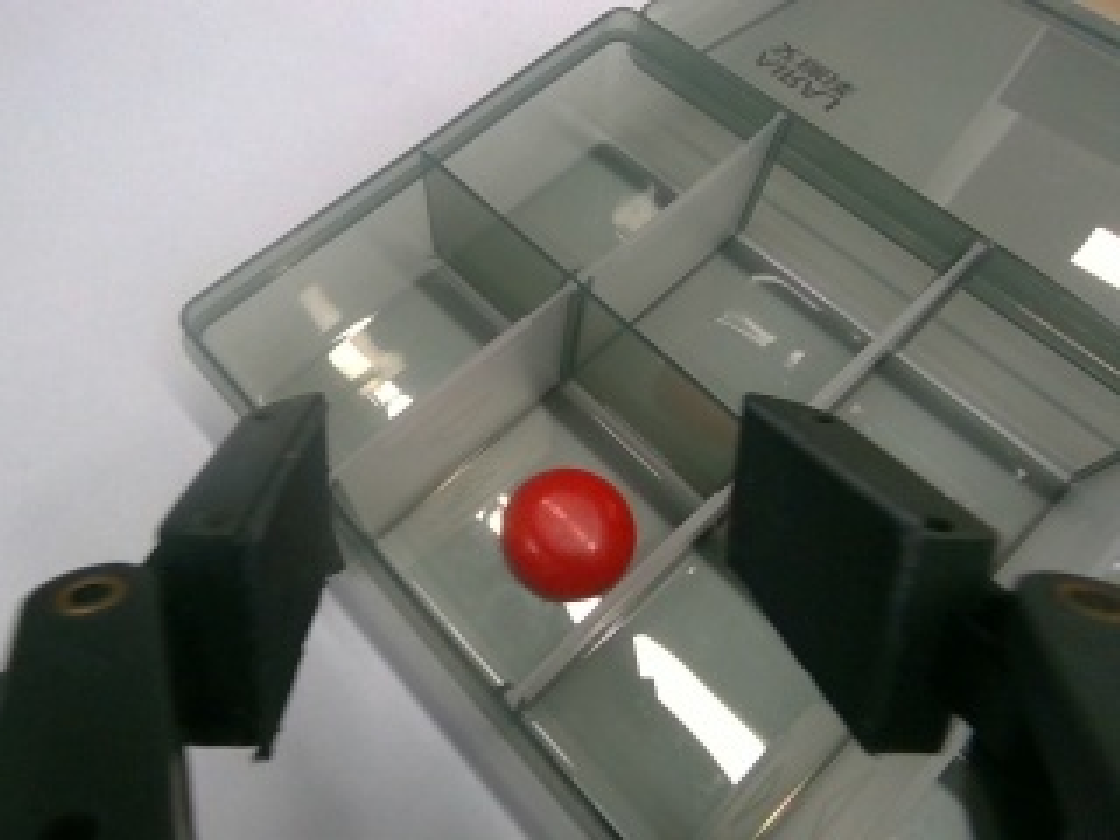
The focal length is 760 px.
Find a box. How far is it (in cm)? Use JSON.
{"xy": [421, 166], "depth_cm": 16.8}
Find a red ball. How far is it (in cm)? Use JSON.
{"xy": [568, 533], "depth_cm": 16.0}
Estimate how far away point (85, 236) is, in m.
0.212
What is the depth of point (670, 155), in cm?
21.3
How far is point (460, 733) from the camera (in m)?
0.154
